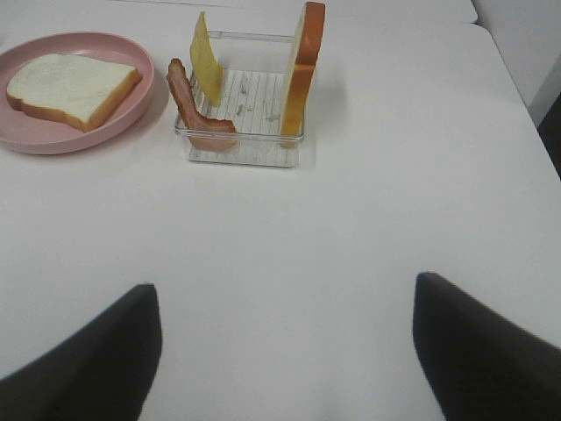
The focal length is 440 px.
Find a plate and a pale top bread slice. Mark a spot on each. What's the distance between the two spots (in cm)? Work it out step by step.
Plate: pixel (24, 133), depth ~ 49.0 cm
Pale top bread slice: pixel (73, 89), depth ~ 50.5 cm
Gap across the image ~ 7.0 cm
Depth gap = 50.5 - 49.0 = 1.5 cm
Straight-line distance = sqrt(gap across the image**2 + depth gap**2) = sqrt(7.0**2 + 1.5**2) = 7.2 cm
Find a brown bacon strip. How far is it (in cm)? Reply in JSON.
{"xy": [180, 85], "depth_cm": 44.1}
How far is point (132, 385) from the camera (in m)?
0.10
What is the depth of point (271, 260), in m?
0.40
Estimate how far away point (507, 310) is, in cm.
37.7
